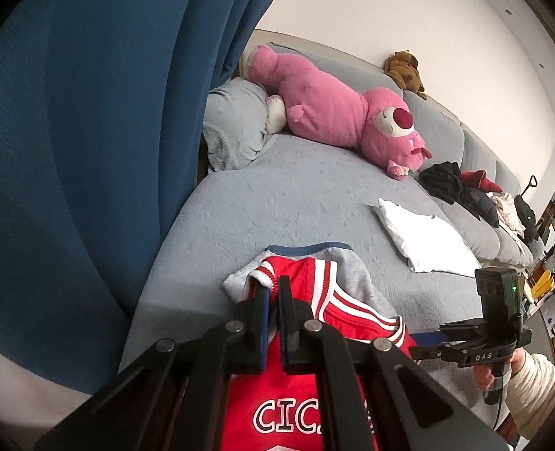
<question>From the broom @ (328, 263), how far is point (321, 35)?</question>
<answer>I can't tell, because I don't see any broom.</answer>
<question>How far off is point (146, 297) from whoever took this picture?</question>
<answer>21.8 centimeters</answer>
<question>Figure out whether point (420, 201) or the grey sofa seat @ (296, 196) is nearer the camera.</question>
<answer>the grey sofa seat @ (296, 196)</answer>
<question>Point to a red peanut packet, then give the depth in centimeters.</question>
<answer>I don't see any red peanut packet in this image.</answer>
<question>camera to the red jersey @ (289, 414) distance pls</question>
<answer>11.1 centimeters</answer>
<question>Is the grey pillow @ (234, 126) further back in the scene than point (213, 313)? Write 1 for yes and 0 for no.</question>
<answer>1</answer>
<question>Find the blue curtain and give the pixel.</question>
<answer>(96, 131)</answer>
